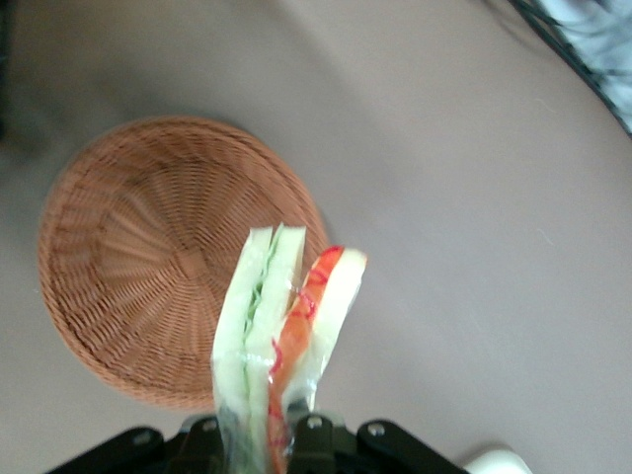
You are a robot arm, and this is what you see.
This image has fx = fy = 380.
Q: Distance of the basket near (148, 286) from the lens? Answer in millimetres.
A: Estimated at 419 mm.
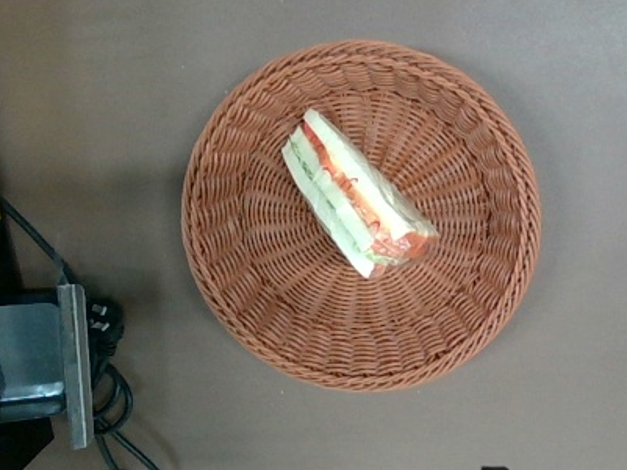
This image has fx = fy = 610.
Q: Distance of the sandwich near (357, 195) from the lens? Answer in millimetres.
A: Estimated at 437 mm.
